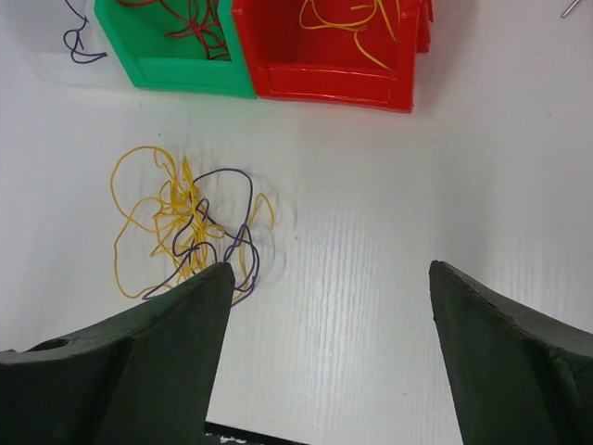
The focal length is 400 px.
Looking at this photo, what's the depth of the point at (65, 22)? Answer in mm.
409mm.

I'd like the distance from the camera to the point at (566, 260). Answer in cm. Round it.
25cm.

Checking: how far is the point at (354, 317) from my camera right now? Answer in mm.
302mm.

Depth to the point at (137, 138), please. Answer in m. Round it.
0.39m.

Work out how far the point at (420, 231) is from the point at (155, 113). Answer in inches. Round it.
11in.

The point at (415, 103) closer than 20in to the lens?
Yes.

